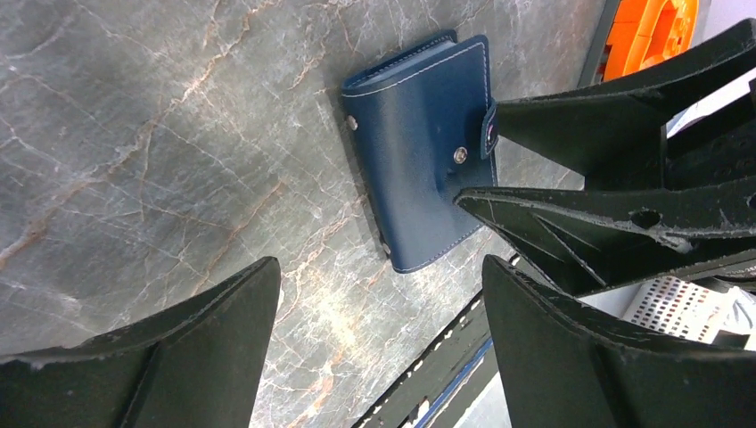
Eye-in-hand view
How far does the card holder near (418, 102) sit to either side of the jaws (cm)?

1.7 to the right

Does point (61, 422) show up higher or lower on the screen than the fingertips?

lower

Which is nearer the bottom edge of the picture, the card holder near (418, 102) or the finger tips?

the finger tips

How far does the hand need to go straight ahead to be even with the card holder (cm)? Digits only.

6.4

